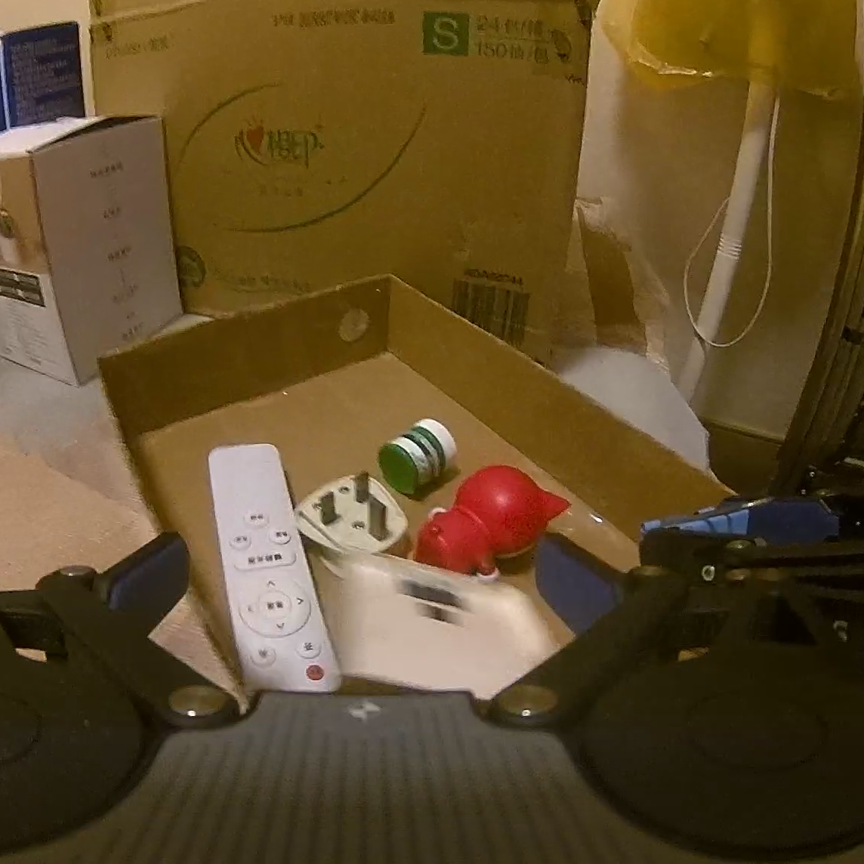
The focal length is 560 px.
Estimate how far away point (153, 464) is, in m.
0.319
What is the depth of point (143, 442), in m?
0.334
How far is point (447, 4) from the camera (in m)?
0.275
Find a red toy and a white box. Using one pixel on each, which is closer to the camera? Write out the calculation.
Red toy: at (498, 515), depth ≈ 24.5 cm
White box: at (62, 208), depth ≈ 32.8 cm
Compare the depths: 24.5 < 32.8
Closer: red toy
